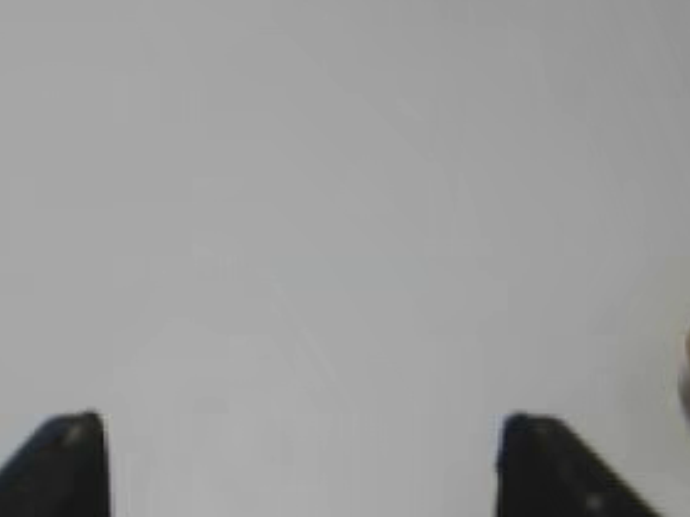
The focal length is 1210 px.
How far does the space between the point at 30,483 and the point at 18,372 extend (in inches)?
10.48

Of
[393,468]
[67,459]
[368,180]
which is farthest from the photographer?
[368,180]

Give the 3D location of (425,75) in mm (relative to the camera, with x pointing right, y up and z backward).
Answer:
(28, 64, -422)

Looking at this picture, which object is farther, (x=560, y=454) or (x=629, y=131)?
(x=629, y=131)

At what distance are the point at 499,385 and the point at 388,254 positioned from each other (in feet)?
0.176

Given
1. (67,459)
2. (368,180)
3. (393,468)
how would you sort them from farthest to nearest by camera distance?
(368,180)
(393,468)
(67,459)

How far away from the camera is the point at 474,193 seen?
1.301ft

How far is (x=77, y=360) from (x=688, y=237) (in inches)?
7.64

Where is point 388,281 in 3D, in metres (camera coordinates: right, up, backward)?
(0.013, -0.007, -0.378)

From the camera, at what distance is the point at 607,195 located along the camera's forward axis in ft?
1.308

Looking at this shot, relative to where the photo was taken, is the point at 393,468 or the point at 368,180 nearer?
the point at 393,468

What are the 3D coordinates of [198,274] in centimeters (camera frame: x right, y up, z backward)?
(-4.6, -0.5, -37.6)

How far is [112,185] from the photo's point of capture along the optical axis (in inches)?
15.42

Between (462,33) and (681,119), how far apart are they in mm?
81

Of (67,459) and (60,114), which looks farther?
(60,114)

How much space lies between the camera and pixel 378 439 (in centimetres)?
35.1

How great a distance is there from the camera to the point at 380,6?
1.437 ft

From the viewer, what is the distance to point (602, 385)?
364 millimetres

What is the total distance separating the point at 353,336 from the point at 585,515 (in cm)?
26.9

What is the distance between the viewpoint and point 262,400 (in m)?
0.355

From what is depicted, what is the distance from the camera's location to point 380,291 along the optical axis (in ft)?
1.234

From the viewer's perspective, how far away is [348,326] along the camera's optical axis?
0.370 meters

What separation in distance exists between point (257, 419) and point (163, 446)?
0.028 m
